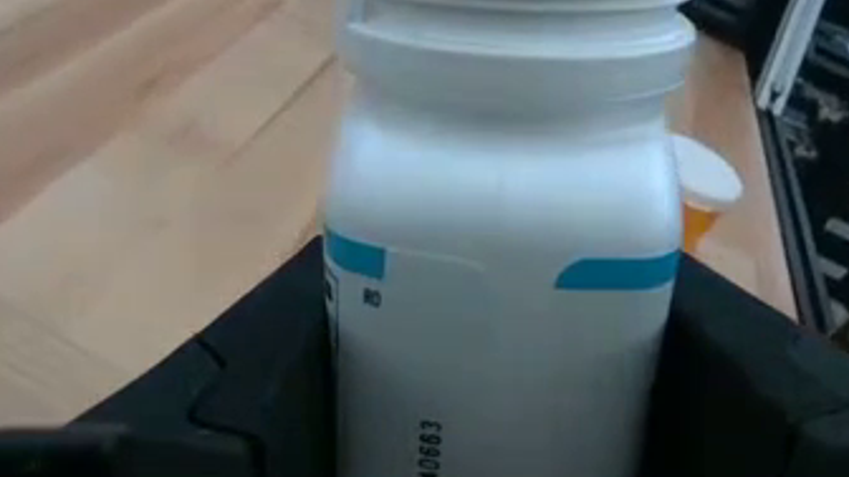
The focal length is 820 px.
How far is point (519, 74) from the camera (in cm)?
7.2
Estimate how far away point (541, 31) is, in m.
0.072
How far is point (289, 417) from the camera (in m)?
0.068
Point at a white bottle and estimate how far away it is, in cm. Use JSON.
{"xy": [514, 31], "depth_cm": 7.3}
